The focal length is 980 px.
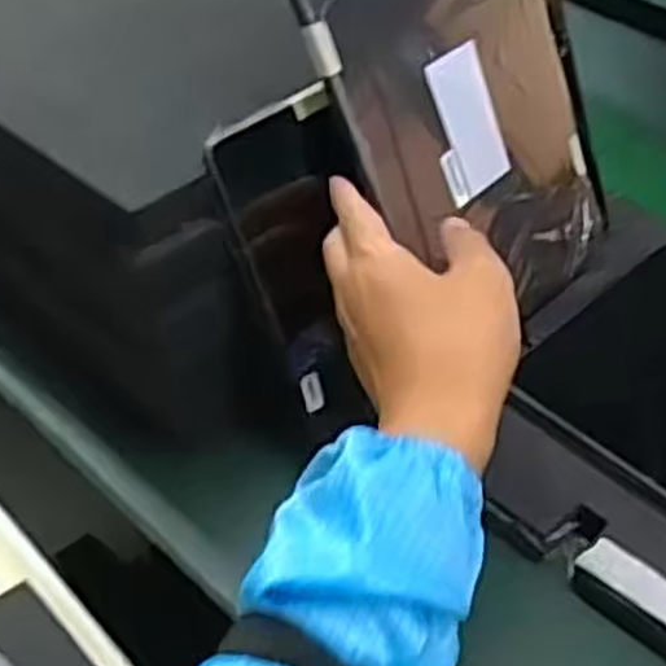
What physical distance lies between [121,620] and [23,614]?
0.307 meters

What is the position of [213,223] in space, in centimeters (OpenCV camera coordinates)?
(-5.8, -5.3, 48.7)

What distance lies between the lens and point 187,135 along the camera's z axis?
1.683 ft

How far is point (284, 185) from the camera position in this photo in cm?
49.7

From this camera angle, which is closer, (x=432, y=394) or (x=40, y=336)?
(x=432, y=394)

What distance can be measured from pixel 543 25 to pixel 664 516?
285 mm

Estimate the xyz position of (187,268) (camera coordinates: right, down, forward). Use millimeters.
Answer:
(-72, -31, 494)

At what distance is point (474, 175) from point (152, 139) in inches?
6.80

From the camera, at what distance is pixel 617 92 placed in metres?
1.003

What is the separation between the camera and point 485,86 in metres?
0.541

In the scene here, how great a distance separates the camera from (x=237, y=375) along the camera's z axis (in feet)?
1.742

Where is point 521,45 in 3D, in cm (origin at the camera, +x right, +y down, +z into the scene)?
(10.6, -16.0, 55.5)

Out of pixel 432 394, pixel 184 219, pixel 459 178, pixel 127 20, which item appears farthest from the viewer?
pixel 127 20

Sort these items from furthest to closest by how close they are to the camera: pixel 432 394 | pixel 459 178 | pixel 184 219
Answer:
pixel 459 178, pixel 184 219, pixel 432 394

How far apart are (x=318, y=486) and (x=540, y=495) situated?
177 mm

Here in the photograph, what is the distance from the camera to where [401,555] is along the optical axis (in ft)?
1.144

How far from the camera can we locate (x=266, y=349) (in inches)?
20.39

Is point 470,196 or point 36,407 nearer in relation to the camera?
point 470,196

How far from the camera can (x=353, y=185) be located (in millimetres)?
492

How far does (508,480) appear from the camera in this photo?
0.511 meters

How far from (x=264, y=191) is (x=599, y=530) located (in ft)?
0.800

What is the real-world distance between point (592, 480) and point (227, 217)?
0.754ft

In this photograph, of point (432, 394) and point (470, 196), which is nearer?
point (432, 394)
